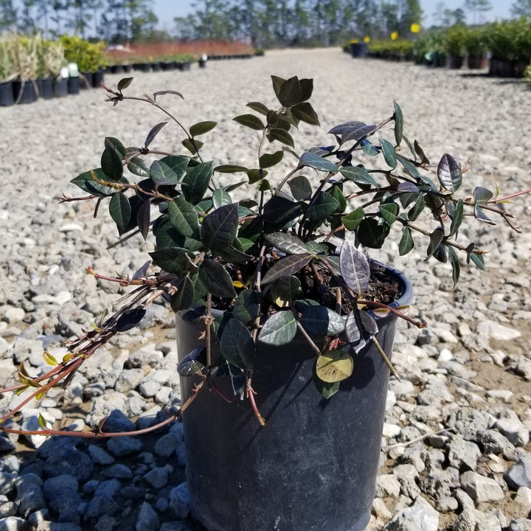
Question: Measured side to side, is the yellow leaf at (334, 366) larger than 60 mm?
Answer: No.

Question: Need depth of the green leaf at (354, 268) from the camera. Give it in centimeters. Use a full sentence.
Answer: From the lens, the green leaf at (354, 268) is about 82.7 cm away.

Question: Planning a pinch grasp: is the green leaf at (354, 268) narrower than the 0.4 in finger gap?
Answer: No.

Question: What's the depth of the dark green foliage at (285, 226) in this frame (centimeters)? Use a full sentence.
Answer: The distance from the camera to the dark green foliage at (285, 226) is 90.6 cm.

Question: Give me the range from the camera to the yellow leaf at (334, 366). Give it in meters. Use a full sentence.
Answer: The depth of the yellow leaf at (334, 366) is 0.833 m.

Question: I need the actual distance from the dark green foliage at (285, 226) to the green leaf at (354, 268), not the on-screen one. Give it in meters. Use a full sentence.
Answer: The straight-line distance between the dark green foliage at (285, 226) and the green leaf at (354, 268) is 0.107 m.

